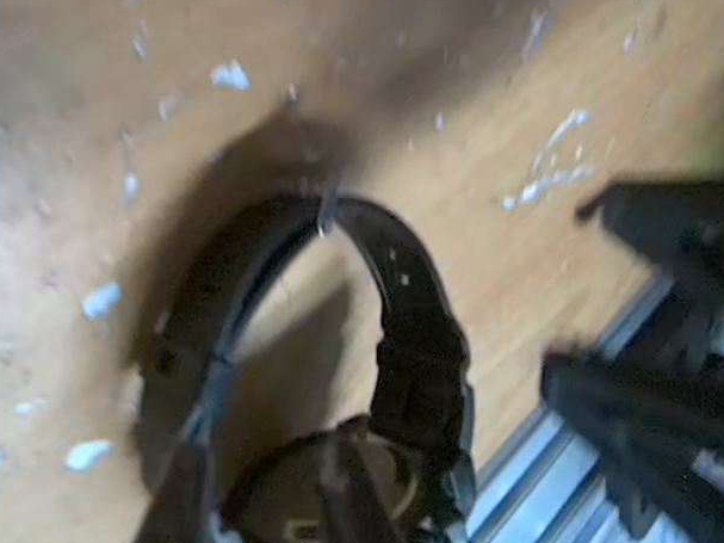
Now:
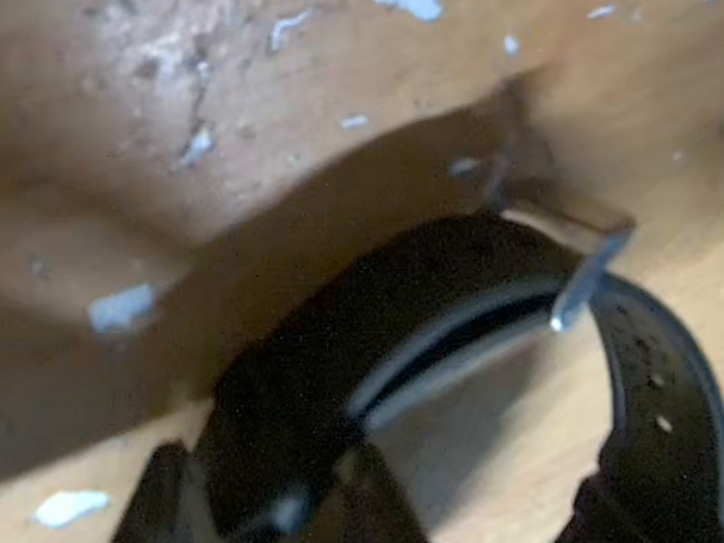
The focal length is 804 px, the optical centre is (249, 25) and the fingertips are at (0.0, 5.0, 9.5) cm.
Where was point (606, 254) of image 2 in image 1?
[335, 185]
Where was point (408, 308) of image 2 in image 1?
[242, 256]
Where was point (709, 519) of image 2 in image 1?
[442, 320]
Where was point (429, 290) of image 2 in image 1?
[252, 241]
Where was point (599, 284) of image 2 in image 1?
[339, 203]
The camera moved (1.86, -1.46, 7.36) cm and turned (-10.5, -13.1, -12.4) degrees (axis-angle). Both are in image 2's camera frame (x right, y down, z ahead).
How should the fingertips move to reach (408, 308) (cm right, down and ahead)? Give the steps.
Same point in image 1: (242, 256)
Lens distortion: small
Corrected for the turn = (242, 256) rotated by (10.5, 13.1, 12.4) degrees = (391, 119)
Disparity in y = 119 - 308 = -189 px
Pixels from centre = 119 - 25 = 94 px
Depth = (focal length * move down - pixels from centre * move ahead) / disparity = (804 * (-1.46) - 94 * 7.36) / (-189) = (-1173.84 - 691.84) / (-189) = -1865.68 / (-189) = 9.9 cm
Right of the camera ~ 1.9 cm
Down from the camera ~ 3.2 cm
Offset = (right, down, depth) - fingertips = (1.9, 3.2, 9.9) - (0.0, 5.0, 9.5) = (1.9, -1.8, 0.4) cm
Between the fingers? maybe
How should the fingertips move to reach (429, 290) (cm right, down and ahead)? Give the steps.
Same point in image 1: (252, 241)
Lens distortion: small
Corrected for the turn = (252, 241) rotated by (10.5, 13.1, 12.4) degrees = (404, 108)
Disparity in y = 108 - 290 = -182 px
Pixels from centre = 108 - 25 = 83 px
Depth = (focal length * move down - pixels from centre * move ahead) / disparity = (804 * (-1.46) - 83 * 7.36) / (-182) = (-1173.84 - 610.88) / (-182) = -1784.72 / (-182) = 9.8 cm
Right of the camera ~ 2.2 cm
Down from the camera ~ 3.0 cm
Offset = (right, down, depth) - fingertips = (2.2, 3.0, 9.8) - (0.0, 5.0, 9.5) = (2.2, -2.0, 0.3) cm
Between the fingers? maybe
